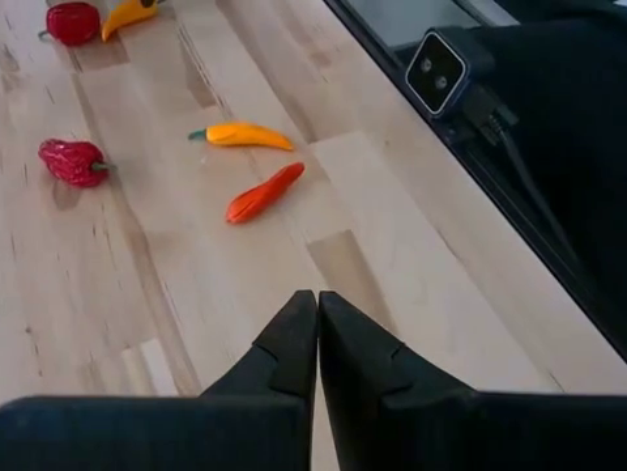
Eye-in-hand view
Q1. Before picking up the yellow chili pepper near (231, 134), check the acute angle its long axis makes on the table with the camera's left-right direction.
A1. 1 degree.

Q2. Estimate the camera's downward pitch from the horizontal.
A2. 58 degrees.

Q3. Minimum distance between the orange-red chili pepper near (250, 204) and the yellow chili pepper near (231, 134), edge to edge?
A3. 19 millimetres.

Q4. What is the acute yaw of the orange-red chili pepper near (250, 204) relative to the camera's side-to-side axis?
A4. 41 degrees.

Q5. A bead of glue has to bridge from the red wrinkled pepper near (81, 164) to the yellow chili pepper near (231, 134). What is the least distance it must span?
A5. 53 millimetres.

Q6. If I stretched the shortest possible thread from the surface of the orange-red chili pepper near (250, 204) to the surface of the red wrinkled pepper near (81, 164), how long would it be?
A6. 77 millimetres.

